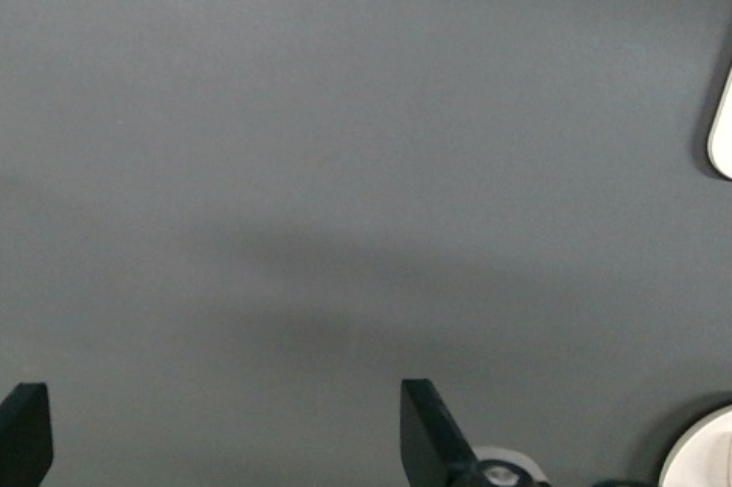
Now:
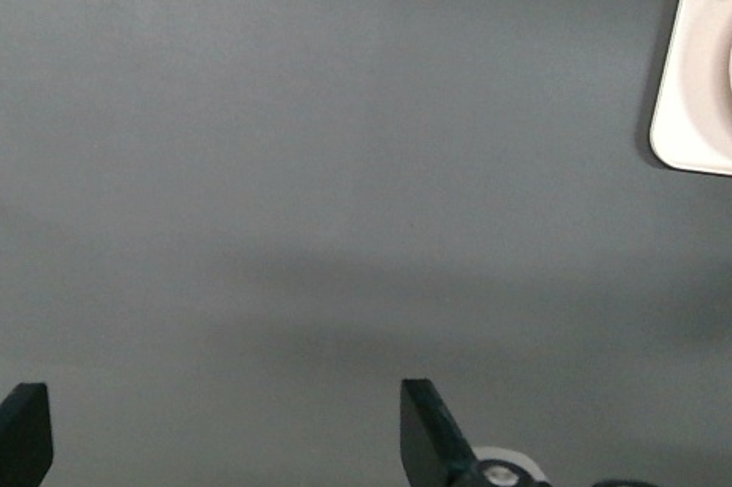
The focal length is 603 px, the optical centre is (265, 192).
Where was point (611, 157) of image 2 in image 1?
[664, 164]
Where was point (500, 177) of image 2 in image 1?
[545, 178]
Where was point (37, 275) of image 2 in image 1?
[51, 255]
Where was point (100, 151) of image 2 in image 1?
[124, 127]
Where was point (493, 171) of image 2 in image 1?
[539, 171]
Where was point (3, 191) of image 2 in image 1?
[19, 165]
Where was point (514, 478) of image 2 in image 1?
on the gripper
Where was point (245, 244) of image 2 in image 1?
[272, 234]
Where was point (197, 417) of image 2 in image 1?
[211, 411]
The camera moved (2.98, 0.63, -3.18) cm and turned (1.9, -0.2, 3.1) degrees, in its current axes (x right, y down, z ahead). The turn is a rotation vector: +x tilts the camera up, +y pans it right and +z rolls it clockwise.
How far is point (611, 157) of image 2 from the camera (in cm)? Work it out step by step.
Match in image 1: (664, 164)
Lens distortion: small
With the camera's turn undone = (664, 164) rotated by (-1.9, 0.2, -3.1) degrees = (665, 162)
Parallax in x = 665 - 611 = 54 px
Pixels from centre = 665 - 265 = 400 px
Depth = (focal length · move right - pixels from centre · move ahead) / parallax = (603 · 2.98 - 400 · (-3.18)) / 54 = (1796.94 - (-1272)) / 54 = 3068.94 / 54 = 56.8 cm
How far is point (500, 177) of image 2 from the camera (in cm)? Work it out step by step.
Match in image 1: (545, 178)
Lens distortion: small
With the camera's turn undone = (545, 178) rotated by (-1.9, 0.2, -3.1) degrees = (547, 183)
Parallax in x = 547 - 500 = 47 px
Pixels from centre = 547 - 265 = 282 px
Depth = (focal length · move right - pixels from centre · move ahead) / parallax = (603 · 2.98 - 282 · (-3.18)) / 47 = (1796.94 - (-896.76)) / 47 = 2693.7 / 47 = 57.3 cm
